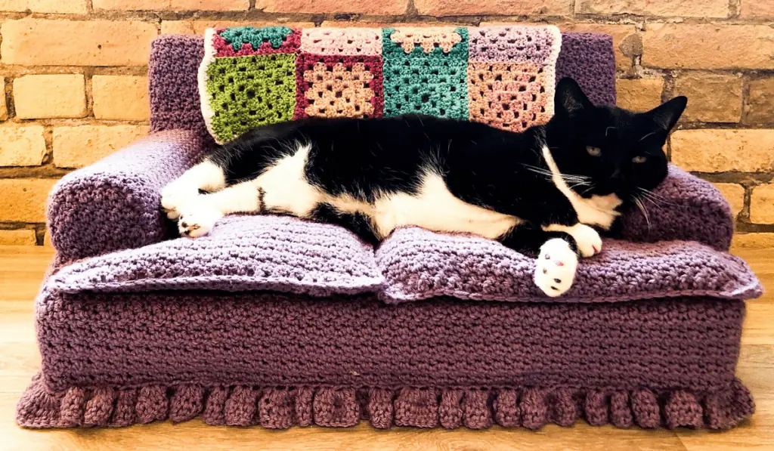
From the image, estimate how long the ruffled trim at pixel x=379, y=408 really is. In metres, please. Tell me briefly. Roughly 0.716 m at its longest.
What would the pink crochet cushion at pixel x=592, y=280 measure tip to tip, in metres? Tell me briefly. Roughly 0.367 m at its longest.
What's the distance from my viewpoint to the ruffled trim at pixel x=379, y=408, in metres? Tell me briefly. Somewhere near 0.712 m.
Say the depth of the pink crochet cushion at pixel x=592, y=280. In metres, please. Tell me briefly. 0.693 m, roughly.
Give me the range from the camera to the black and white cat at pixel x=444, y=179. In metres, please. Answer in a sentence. Its depth is about 0.865 m.
